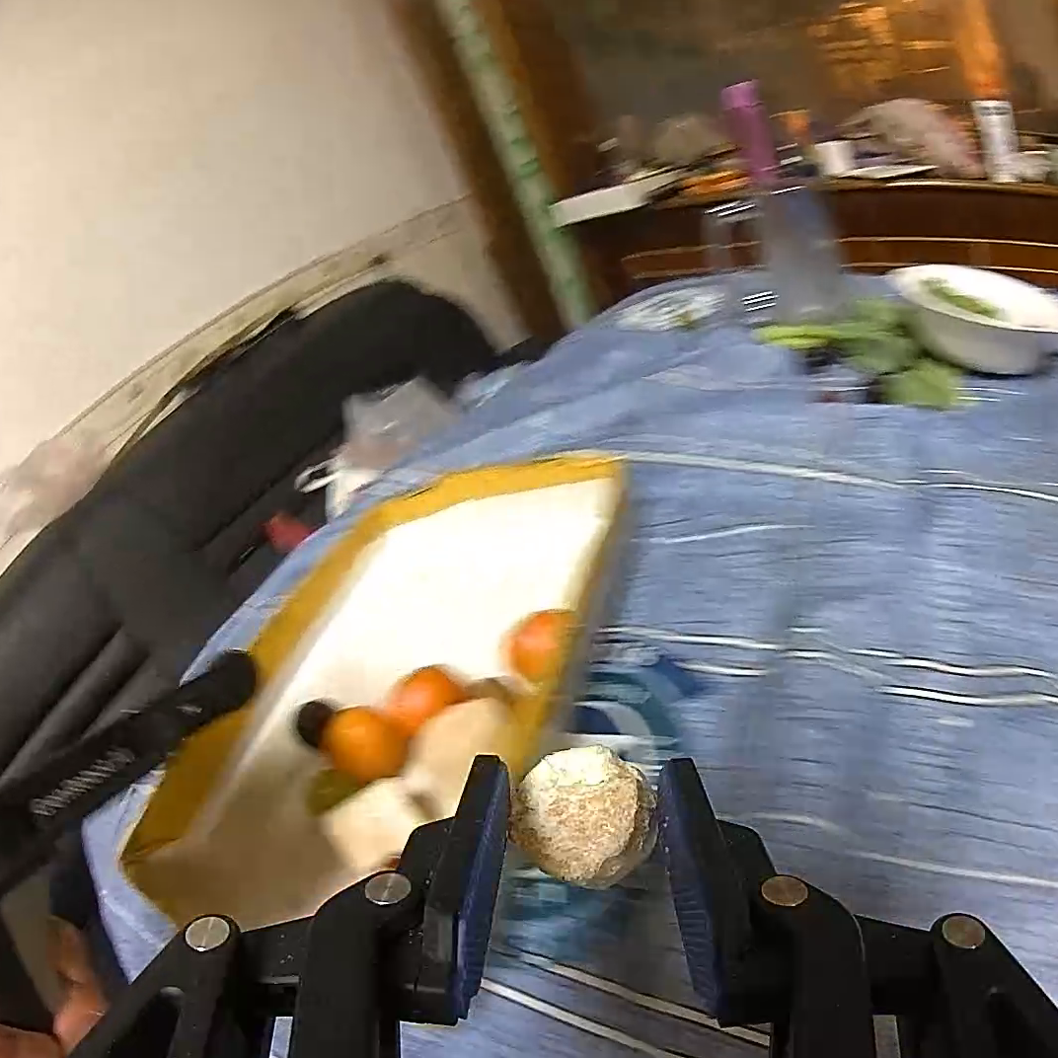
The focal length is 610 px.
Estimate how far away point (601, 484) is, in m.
0.33
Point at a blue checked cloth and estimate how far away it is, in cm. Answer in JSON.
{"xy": [982, 725], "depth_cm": 18.5}
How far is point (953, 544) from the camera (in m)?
0.25
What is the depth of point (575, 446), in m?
0.43
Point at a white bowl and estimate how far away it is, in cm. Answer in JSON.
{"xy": [982, 321], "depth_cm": 30.8}
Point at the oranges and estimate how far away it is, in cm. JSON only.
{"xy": [365, 740], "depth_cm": 24.5}
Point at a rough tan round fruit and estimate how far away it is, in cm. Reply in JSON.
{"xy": [584, 819], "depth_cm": 11.8}
